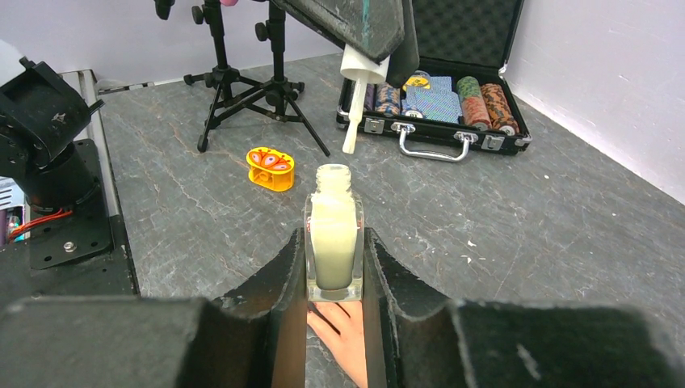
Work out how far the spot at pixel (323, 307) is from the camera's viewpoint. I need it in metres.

0.326

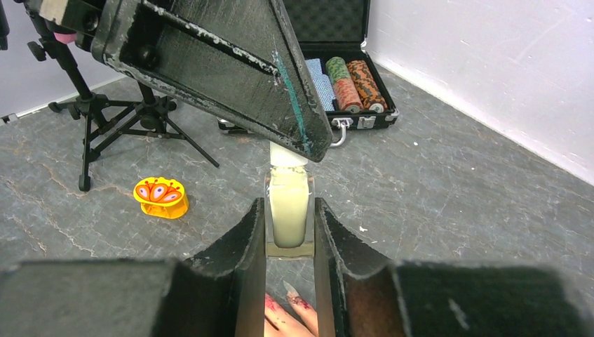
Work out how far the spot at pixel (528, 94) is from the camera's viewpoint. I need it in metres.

0.521

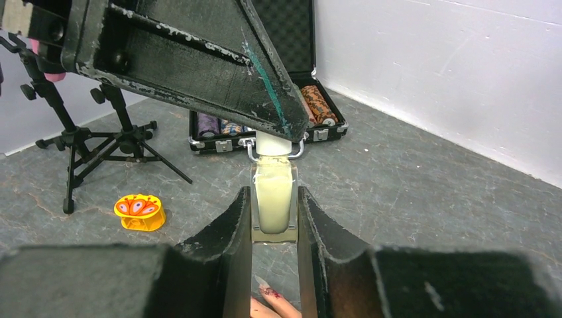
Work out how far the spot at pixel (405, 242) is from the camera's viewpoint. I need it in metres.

0.410

